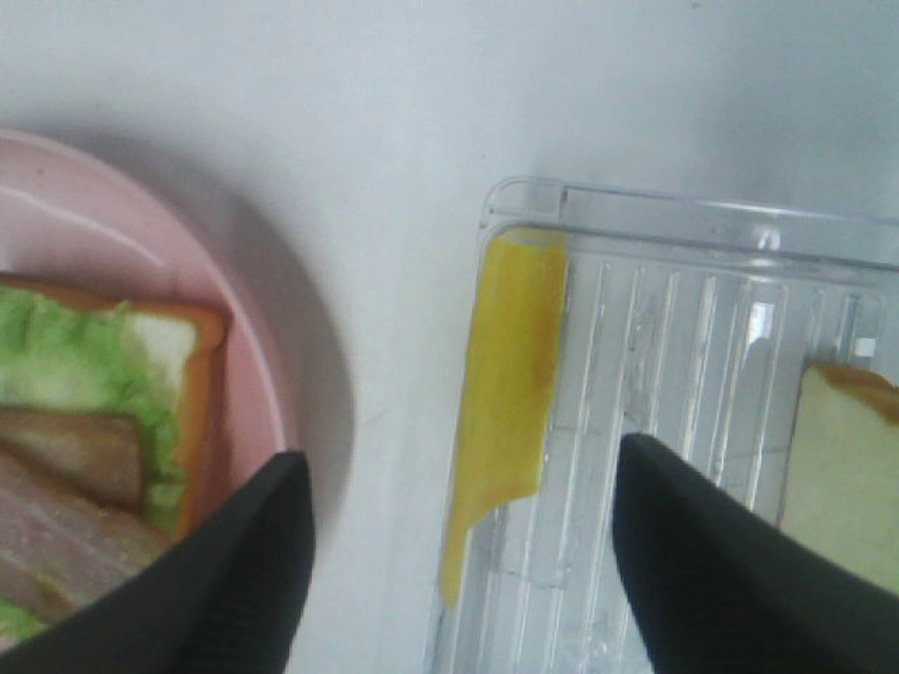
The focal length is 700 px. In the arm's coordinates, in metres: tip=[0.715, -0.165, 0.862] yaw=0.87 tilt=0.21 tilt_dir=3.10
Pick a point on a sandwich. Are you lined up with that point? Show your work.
Sandwich: at (104, 378)
Going straight down, the gripper lands at: (477, 382)
Offset right in the image: about -0.116 m
Offset up in the image: about -0.009 m
Image right, in the arm's axes = (cos(yaw), sin(yaw)) = (cos(0.87), sin(0.87)) = (0.645, 0.764)
Image up, in the arm's axes = (-sin(yaw), cos(yaw)) = (-0.764, 0.645)
Move = offset right * image right + offset up * image up = -0.116 * (0.645, 0.764) + (-0.009) * (-0.764, 0.645) = (-0.068, -0.094) m
New position = tip + move = (0.715, -0.165) + (-0.068, -0.094) = (0.647, -0.259) m
Length of the move = sqrt((-0.068)^2 + (-0.094)^2) = 0.116 m
Lined up (within 0.02 m)? 0.116 >= 0.02, so no
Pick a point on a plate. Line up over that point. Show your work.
Plate: at (79, 225)
Going straight down, the gripper lands at: (477, 382)
Offset right in the image: about -0.136 m
Offset up in the image: about 0.036 m
Image right, in the arm's axes = (cos(yaw), sin(yaw)) = (cos(0.87), sin(0.87)) = (0.645, 0.764)
Image up, in the arm's axes = (-sin(yaw), cos(yaw)) = (-0.764, 0.645)
Move = offset right * image right + offset up * image up = -0.136 * (0.645, 0.764) + 0.036 * (-0.764, 0.645) = (-0.115, -0.081) m
New position = tip + move = (0.715, -0.165) + (-0.115, -0.081) = (0.600, -0.246) m
Length of the move = sqrt((-0.115)^2 + (-0.081)^2) = 0.141 m
Lined up to begin with (within 0.02 m)? 0.141 >= 0.02, so no
